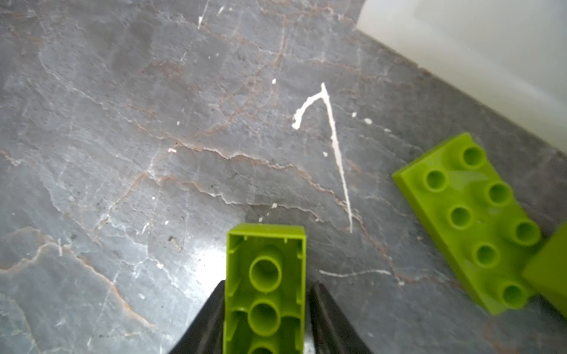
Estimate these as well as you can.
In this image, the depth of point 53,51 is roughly 12cm.
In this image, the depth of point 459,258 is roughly 8cm.
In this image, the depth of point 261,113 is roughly 10cm.
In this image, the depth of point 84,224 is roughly 11cm.
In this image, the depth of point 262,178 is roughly 10cm.
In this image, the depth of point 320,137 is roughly 10cm.
